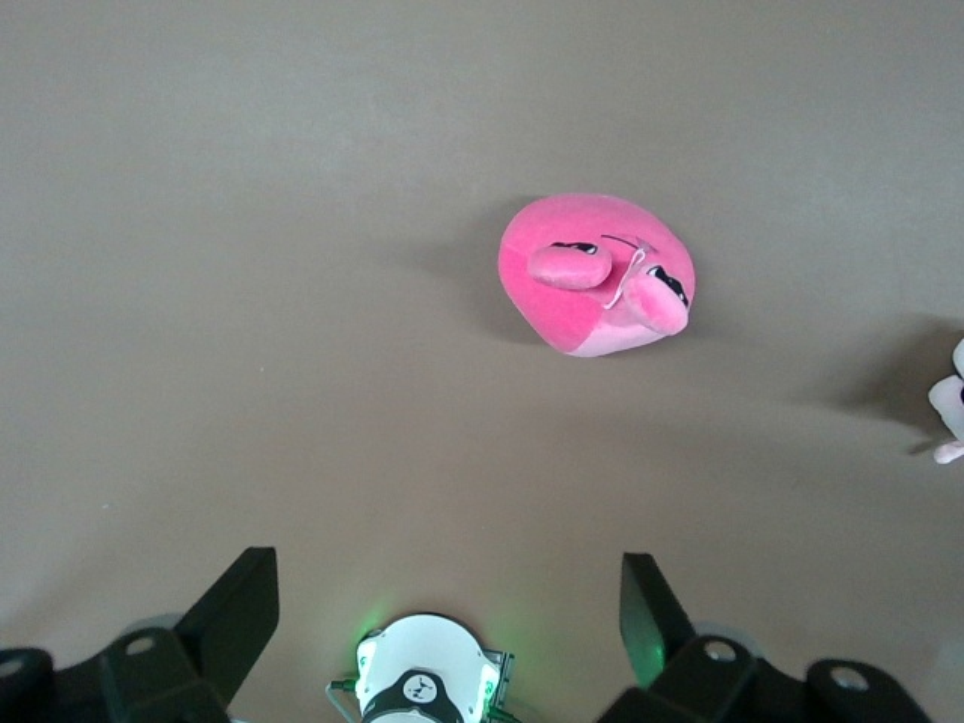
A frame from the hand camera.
what in-plane offset gets the end effector aligned with the pink toy at (594, 270) in the wrist cam view Right 89 mm / up 110 mm
From the camera, how far is the pink toy at (594, 270)? About 427 mm
